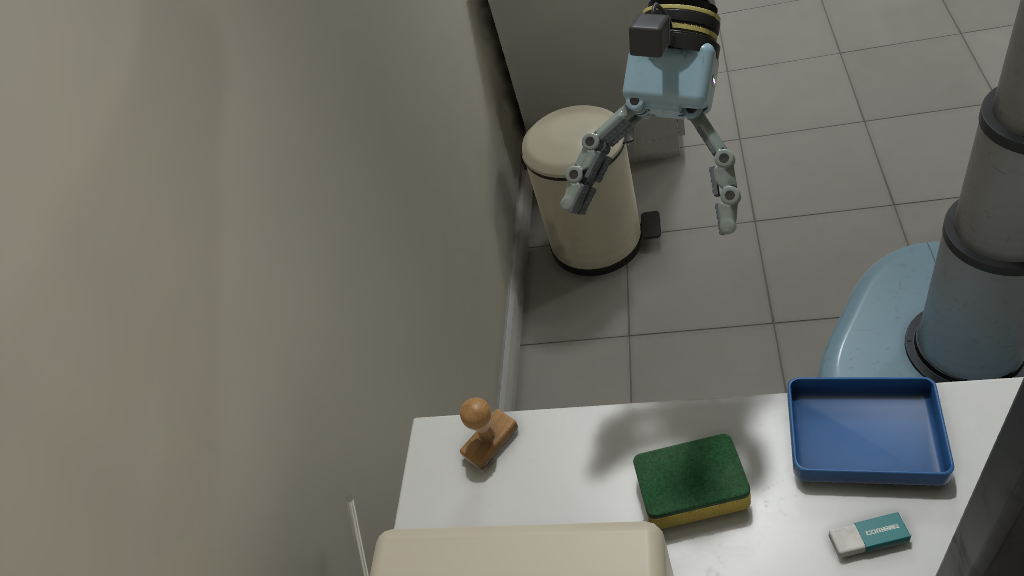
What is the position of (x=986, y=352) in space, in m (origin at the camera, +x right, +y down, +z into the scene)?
(0.751, 0.102, 1.213)

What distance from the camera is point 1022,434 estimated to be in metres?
0.298

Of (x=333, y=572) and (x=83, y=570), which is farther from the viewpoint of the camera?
(x=333, y=572)

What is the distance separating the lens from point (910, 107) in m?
2.113

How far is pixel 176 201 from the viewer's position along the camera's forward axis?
27.69 inches

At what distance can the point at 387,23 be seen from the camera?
1279mm

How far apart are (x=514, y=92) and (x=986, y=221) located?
1427 millimetres

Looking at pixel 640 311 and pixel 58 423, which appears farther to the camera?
pixel 640 311

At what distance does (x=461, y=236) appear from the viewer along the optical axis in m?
1.567

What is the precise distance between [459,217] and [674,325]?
2.009 ft

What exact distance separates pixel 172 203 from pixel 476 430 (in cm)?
35.8

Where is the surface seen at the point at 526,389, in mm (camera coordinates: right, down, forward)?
(34, 242, 1824)

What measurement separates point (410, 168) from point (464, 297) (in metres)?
0.329

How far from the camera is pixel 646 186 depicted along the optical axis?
7.113 ft

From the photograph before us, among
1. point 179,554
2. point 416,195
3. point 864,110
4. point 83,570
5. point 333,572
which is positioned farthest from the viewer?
point 864,110

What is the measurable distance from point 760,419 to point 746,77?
73.05 inches

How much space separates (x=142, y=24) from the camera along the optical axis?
683 mm

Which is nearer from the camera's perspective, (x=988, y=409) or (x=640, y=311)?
(x=988, y=409)

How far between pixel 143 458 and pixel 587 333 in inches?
53.08

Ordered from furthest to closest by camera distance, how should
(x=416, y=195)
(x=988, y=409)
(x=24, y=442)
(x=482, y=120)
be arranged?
(x=482, y=120)
(x=416, y=195)
(x=988, y=409)
(x=24, y=442)

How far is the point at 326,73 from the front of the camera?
3.395ft

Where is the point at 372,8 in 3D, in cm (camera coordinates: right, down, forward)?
(-22.2, -44.5, 122.1)

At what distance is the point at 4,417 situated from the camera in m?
0.509
